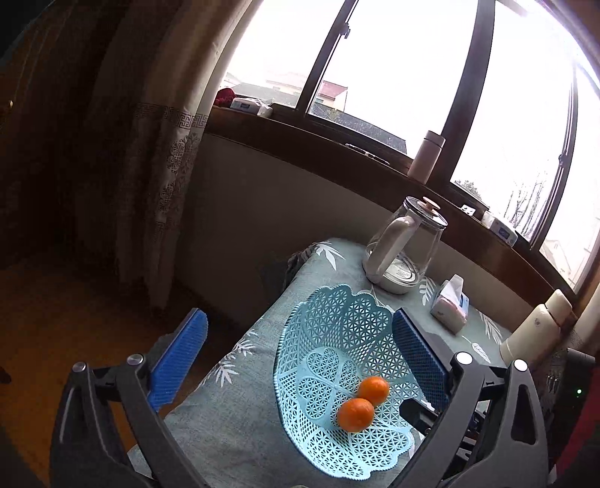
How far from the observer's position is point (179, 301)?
1.058 m

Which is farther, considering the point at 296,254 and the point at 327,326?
the point at 296,254

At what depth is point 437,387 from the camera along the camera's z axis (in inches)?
2.49

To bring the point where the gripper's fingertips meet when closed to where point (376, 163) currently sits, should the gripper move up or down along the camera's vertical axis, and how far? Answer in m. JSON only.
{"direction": "up", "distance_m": 0.270}

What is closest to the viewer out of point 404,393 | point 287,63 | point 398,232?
point 404,393

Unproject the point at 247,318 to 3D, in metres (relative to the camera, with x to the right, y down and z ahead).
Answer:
(-0.226, 0.324, 0.981)

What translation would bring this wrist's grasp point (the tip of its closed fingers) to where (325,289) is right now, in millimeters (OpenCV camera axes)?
(32, 14, 130)

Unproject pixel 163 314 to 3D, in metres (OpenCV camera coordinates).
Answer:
(-0.657, 0.330, 0.959)

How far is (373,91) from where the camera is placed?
2.166 ft

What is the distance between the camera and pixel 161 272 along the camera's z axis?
864 mm

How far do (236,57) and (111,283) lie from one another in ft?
4.250

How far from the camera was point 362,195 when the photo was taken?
644mm

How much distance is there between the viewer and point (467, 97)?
1.700ft

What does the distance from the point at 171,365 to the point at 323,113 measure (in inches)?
34.67

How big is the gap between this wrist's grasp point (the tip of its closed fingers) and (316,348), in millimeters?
161

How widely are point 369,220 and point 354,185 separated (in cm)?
11.1

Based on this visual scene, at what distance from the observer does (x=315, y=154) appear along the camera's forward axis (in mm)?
652

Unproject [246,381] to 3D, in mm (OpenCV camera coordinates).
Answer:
(-55, 142, 209)

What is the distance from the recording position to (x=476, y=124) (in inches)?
21.99

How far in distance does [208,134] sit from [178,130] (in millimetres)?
154

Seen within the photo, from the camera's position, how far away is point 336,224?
0.698m

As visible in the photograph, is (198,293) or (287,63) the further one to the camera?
(198,293)

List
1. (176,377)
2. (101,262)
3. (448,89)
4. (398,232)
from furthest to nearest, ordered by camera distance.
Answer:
(101,262), (448,89), (398,232), (176,377)

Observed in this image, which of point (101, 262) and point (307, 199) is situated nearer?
point (307, 199)

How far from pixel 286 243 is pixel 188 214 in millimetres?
466

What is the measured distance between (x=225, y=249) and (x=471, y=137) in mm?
1038

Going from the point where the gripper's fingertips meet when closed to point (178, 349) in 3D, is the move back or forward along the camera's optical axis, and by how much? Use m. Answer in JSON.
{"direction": "back", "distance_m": 0.051}
